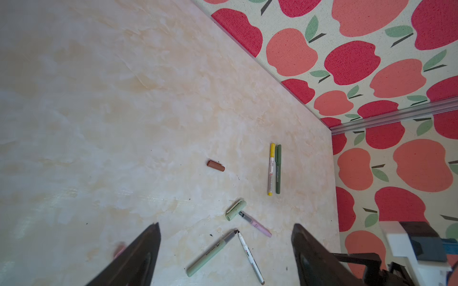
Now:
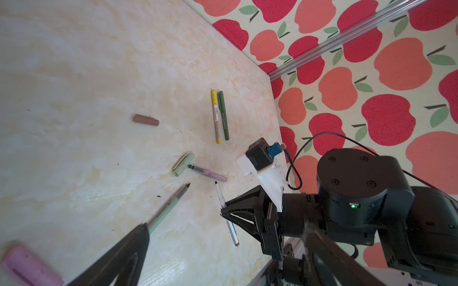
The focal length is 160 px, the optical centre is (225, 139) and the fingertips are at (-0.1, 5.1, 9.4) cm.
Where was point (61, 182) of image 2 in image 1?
[154, 205]
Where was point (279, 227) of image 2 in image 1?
out of view
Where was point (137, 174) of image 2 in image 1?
[200, 211]
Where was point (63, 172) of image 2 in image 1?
[157, 198]
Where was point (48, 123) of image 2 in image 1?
[158, 160]
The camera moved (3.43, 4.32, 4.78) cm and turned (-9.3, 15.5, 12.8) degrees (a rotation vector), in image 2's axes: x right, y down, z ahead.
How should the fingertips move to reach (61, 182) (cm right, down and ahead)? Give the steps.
Match in image 1: (154, 205)
Lens distortion: small
With the camera's turn undone = (154, 205) rotated by (9.3, -15.5, -12.8) degrees = (118, 204)
Disparity in x = 118 - 61 = 57 px
Pixels from centre = 118 - 225 = -107 px
Depth = (focal length * move right - pixels from centre * move ahead) / disparity = (160 * 3.43 - (-107) * 4.78) / 57 = (548.8 - (-511.46)) / 57 = 1060.26 / 57 = 18.6 cm
Right of the camera ~ -19.1 cm
Down from the camera ~ 4.6 cm
From the fingertips = (right, down, depth) - fingertips = (-19.1, 4.6, 18.6) - (-0.1, 5.1, 9.4) = (-19.0, -0.5, 9.2) cm
Between the fingers? no
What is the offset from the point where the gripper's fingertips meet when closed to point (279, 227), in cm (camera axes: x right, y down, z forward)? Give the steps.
Match in image 1: out of view, so can't triangulate
Depth ~ 22.3 cm
Right of the camera ~ 7.5 cm
Down from the camera ~ 11.4 cm
From the fingertips = (right, down, depth) - fingertips = (7.5, 11.4, 22.3) - (-0.1, 5.1, 9.4) = (7.6, 6.3, 12.9) cm
Between the fingers? no
